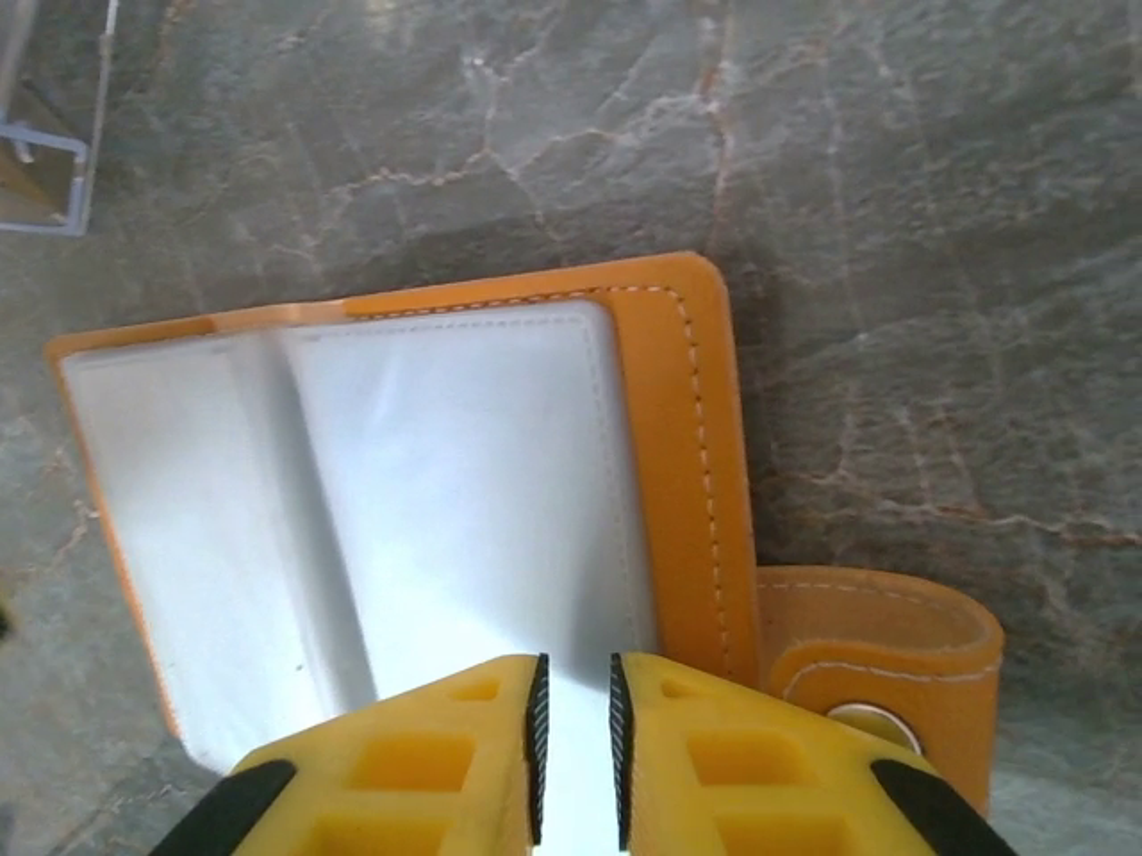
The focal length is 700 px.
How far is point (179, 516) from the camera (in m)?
0.138
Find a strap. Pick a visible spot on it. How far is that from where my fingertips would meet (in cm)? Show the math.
Where the fingertips would meet: at (581, 684), depth ≈ 9.3 cm
Strap: at (905, 646), depth ≈ 7.8 cm
Forward = object depth - fingertip depth = 7.8 - 9.3 = -1.5 cm
Right of the fingertips ≈ 3.6 cm
Down from the fingertips ≈ -1.0 cm
Straight-line distance = sqrt(forward^2 + right^2 + down^2) = sqrt((-1.5)^2 + 3.6^2 + (-1.0)^2) = 4.0 cm
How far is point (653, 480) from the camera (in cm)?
8.6
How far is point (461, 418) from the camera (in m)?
0.097
